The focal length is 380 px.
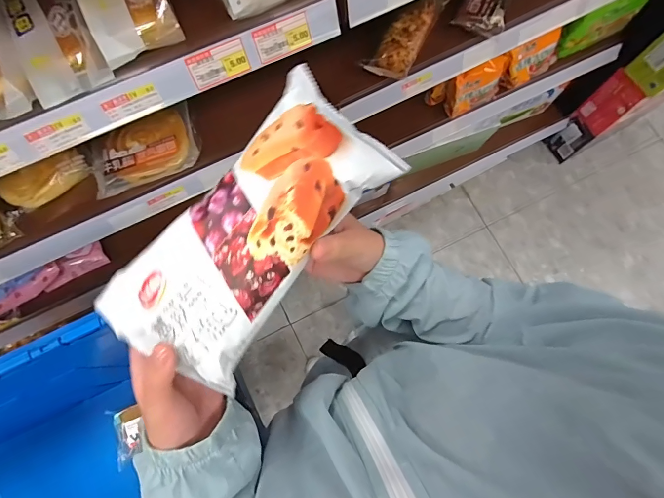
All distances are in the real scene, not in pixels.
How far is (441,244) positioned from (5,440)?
1370mm

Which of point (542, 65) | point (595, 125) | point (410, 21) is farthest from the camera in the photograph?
point (595, 125)

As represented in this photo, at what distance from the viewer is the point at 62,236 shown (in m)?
0.629

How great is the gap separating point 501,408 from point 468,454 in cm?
3.1

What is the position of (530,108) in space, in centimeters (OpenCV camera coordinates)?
(67.9, -48.2, 131.5)

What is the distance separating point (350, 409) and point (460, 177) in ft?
4.360

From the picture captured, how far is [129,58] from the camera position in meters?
0.394

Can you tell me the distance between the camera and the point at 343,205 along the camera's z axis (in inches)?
9.94

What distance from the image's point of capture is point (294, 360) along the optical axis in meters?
1.359

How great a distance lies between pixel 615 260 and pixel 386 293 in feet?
5.348

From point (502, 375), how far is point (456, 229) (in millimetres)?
1283

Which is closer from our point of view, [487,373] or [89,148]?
[487,373]

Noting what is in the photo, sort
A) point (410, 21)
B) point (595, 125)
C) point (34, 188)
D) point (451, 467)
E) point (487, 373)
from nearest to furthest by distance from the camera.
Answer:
1. point (451, 467)
2. point (487, 373)
3. point (34, 188)
4. point (410, 21)
5. point (595, 125)

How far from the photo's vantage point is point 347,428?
0.290 m

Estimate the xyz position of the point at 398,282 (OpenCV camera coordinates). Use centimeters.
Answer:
(5.7, 2.9, 32.2)

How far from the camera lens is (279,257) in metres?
0.236

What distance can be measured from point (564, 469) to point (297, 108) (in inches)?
9.53

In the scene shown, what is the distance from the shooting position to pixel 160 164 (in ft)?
1.991

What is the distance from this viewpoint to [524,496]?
176mm

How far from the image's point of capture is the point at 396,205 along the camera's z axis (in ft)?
4.648

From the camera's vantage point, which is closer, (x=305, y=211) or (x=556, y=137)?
(x=305, y=211)

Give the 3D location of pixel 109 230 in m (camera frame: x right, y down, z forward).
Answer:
(-0.389, -0.032, 0.649)

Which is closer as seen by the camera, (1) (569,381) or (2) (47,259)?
(1) (569,381)
